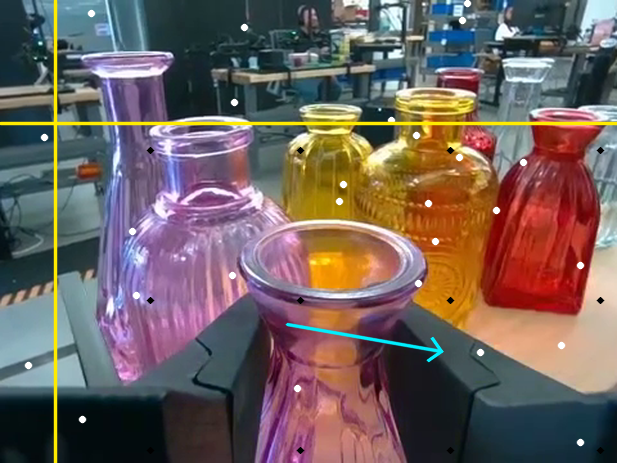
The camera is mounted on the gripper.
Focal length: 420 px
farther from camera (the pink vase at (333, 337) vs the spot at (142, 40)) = the spot at (142, 40)
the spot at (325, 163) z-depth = 232mm
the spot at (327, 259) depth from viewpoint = 102mm
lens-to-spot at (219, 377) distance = 61mm
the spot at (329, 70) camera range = 3484mm
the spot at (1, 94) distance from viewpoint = 2383mm
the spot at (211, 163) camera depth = 116mm
